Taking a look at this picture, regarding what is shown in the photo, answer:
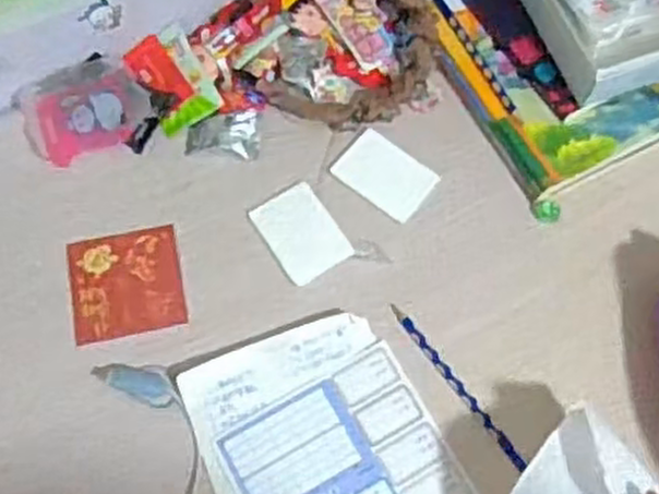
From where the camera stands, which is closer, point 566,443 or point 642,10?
point 566,443

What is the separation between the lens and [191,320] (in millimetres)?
625

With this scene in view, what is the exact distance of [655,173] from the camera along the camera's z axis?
0.67 m

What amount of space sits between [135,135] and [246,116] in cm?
8.7

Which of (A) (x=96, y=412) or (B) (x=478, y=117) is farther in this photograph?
(B) (x=478, y=117)

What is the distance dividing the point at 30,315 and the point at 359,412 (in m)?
0.25

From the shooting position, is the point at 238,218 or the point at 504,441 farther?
the point at 238,218

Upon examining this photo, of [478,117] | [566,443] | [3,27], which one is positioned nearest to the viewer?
[566,443]

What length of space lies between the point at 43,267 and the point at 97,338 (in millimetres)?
70

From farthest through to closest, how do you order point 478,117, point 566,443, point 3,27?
1. point 478,117
2. point 3,27
3. point 566,443

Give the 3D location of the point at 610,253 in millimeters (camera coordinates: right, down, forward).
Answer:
(211, 4, 652)

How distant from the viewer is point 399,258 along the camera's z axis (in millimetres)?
643

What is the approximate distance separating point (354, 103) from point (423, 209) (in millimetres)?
102

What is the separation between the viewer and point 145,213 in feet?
2.15

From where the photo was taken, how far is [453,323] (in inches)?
24.67

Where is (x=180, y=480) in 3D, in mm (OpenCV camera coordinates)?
(-100, 156, 584)

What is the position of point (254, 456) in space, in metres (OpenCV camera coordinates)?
(-0.050, 0.141, 0.588)

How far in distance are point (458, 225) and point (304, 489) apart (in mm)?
222

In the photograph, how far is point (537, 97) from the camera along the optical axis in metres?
0.67

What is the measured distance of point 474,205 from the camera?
659 mm

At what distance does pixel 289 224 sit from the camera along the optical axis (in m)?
0.65

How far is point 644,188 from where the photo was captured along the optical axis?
26.44 inches

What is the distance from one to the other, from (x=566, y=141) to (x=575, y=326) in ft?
0.47
